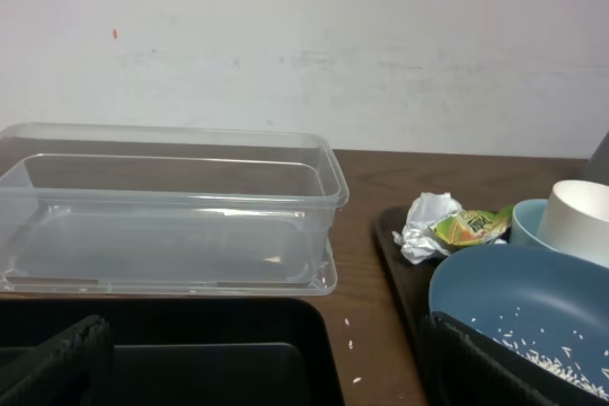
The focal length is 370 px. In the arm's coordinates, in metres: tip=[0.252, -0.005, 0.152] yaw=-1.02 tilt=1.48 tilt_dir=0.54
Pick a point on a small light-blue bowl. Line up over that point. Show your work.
Small light-blue bowl: pixel (527, 214)
Spot straight below the gripper: below the picture
Offset right in the picture ≈ 0.289 m
Offset up in the picture ≈ 0.258 m
Picture right, in the arm's axes = (cos(yaw), sin(yaw)) = (cos(-1.02), sin(-1.02)) = (0.523, -0.852)
Picture up, in the arm's axes = (-sin(yaw), cos(yaw)) = (0.852, 0.523)
Move = offset right × picture right + offset up × picture up = 0.289 × (0.523, -0.852) + 0.258 × (0.852, 0.523) = (0.371, -0.111) m
Target = tip + move = (0.252, -0.005) + (0.371, -0.111) = (0.623, -0.116) m
Distance to move = √(0.371² + (-0.111)²) = 0.387 m
Already lined up (within 0.02 m)? 0.387 ≥ 0.02, so no
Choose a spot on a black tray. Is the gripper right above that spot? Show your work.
Black tray: pixel (211, 351)
Spot straight below the gripper: below the picture
Offset right in the picture ≈ -0.026 m
Offset up in the picture ≈ 0.114 m
Picture right, in the arm's axes = (cos(yaw), sin(yaw)) = (cos(-1.02), sin(-1.02)) = (0.523, -0.852)
Picture up, in the arm's axes = (-sin(yaw), cos(yaw)) = (0.852, 0.523)
Move = offset right × picture right + offset up × picture up = -0.026 × (0.523, -0.852) + 0.114 × (0.852, 0.523) = (0.084, 0.082) m
Target = tip + move = (0.252, -0.005) + (0.084, 0.082) = (0.336, 0.077) m
Distance to move = √(0.084² + 0.082²) = 0.117 m
Lined up (within 0.02 m)? 0.117 ≥ 0.02, so no
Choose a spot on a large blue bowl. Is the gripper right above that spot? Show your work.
Large blue bowl: pixel (529, 293)
Spot straight below the gripper: below the picture
Offset right in the picture ≈ 0.252 m
Offset up in the picture ≈ 0.173 m
Picture right, in the arm's axes = (cos(yaw), sin(yaw)) = (cos(-1.02), sin(-1.02)) = (0.523, -0.852)
Picture up, in the arm's axes = (-sin(yaw), cos(yaw)) = (0.852, 0.523)
Move = offset right × picture right + offset up × picture up = 0.252 × (0.523, -0.852) + 0.173 × (0.852, 0.523) = (0.279, -0.124) m
Target = tip + move = (0.252, -0.005) + (0.279, -0.124) = (0.531, -0.129) m
Distance to move = √(0.279² + (-0.124)²) = 0.305 m
Lined up (within 0.02 m)? 0.305 ≥ 0.02, so no
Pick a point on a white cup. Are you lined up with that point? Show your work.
White cup: pixel (580, 227)
Spot straight below the gripper: below the picture
Offset right in the picture ≈ 0.277 m
Offset up in the picture ≈ 0.190 m
Picture right, in the arm's axes = (cos(yaw), sin(yaw)) = (cos(-1.02), sin(-1.02)) = (0.523, -0.852)
Picture up, in the arm's axes = (-sin(yaw), cos(yaw)) = (0.852, 0.523)
Move = offset right × picture right + offset up × picture up = 0.277 × (0.523, -0.852) + 0.190 × (0.852, 0.523) = (0.307, -0.137) m
Target = tip + move = (0.252, -0.005) + (0.307, -0.137) = (0.559, -0.142) m
Distance to move = √(0.307² + (-0.137)²) = 0.336 m
Lined up (within 0.02 m)? 0.336 ≥ 0.02, so no
